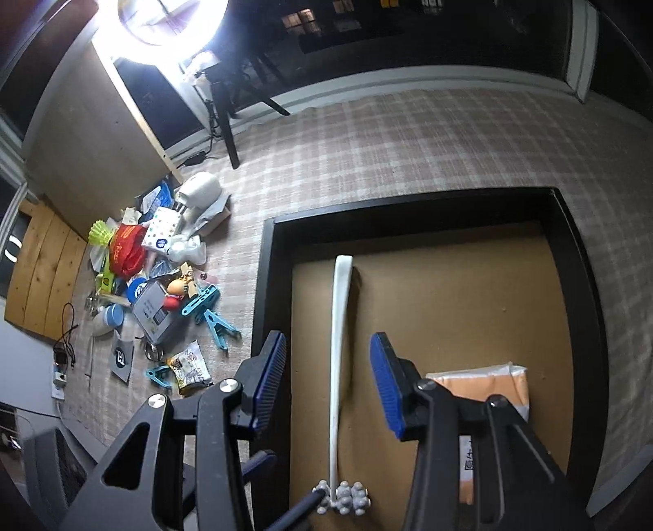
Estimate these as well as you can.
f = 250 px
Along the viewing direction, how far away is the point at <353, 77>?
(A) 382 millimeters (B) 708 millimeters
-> (A)
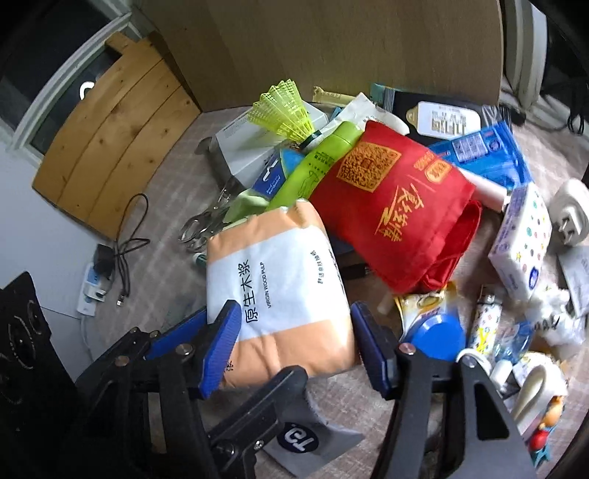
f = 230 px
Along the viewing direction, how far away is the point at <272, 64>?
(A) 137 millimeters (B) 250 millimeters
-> (B)
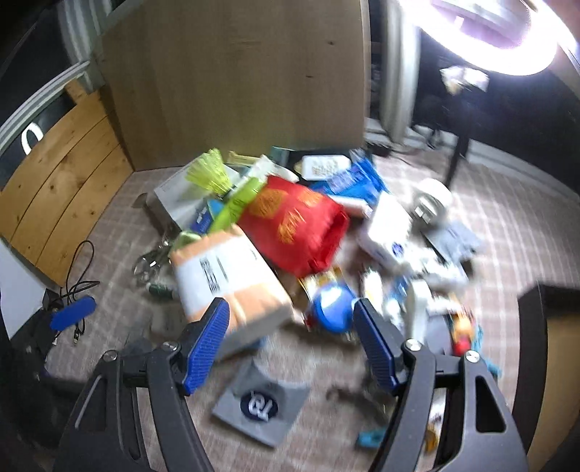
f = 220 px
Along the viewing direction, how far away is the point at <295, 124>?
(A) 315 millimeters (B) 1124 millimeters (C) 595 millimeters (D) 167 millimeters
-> (A)
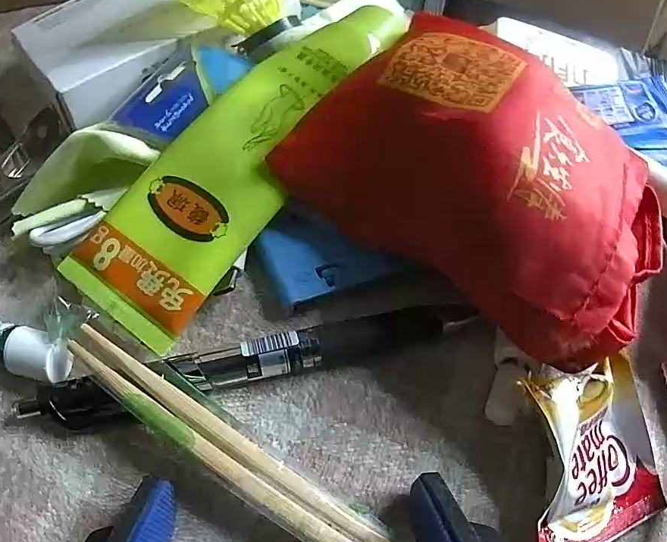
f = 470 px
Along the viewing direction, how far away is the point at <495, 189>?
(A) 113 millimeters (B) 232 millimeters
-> (A)
